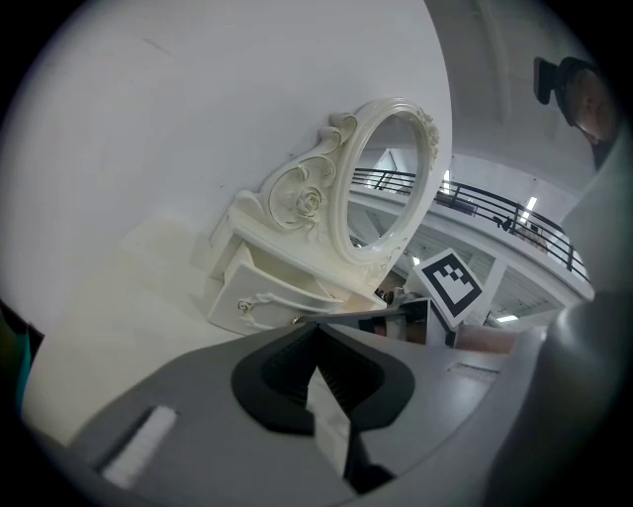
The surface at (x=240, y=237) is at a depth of 16.5 cm.
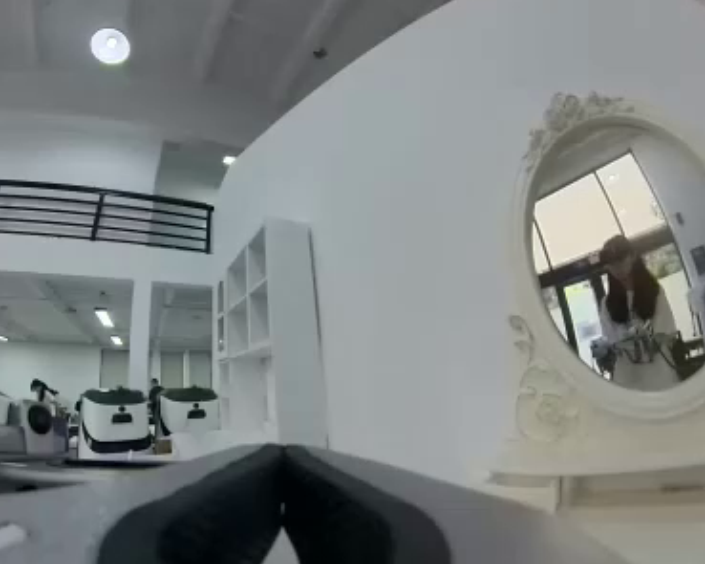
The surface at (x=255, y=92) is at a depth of 451.8 cm.
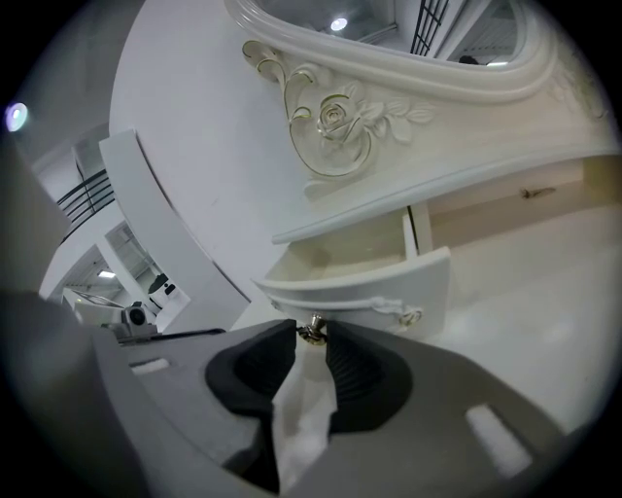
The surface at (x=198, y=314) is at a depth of 67.8 cm.
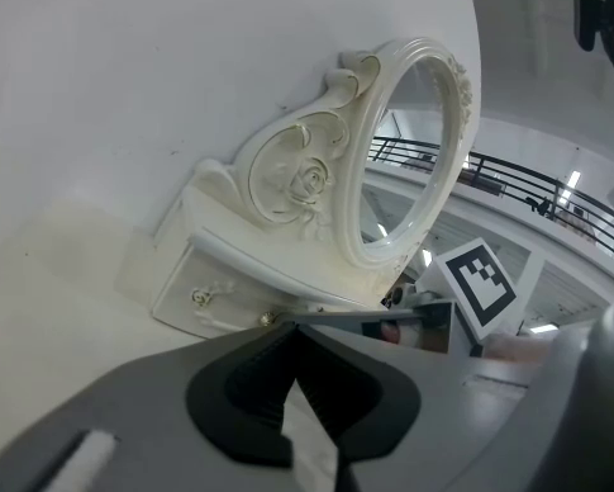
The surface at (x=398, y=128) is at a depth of 352.8 cm.
